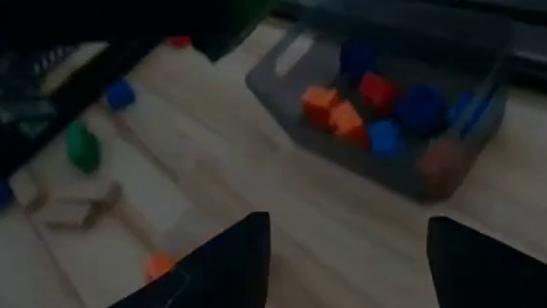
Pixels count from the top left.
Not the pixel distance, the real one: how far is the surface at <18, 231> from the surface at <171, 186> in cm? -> 21.2
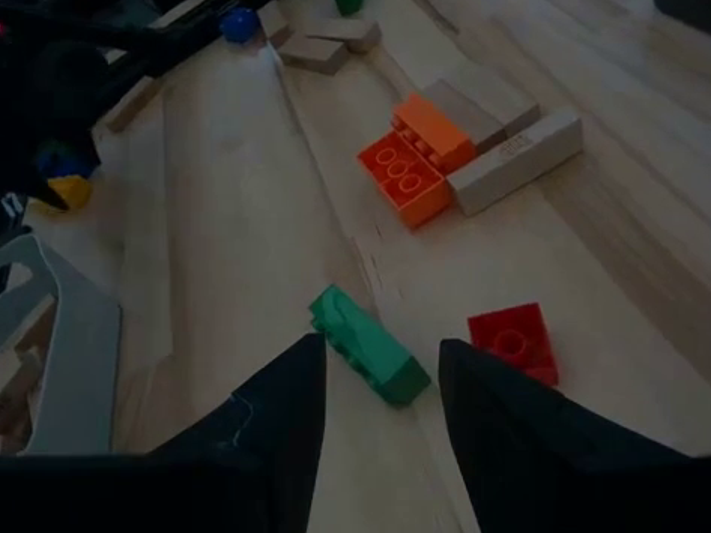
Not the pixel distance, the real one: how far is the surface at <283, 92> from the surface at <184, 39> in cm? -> 21.5
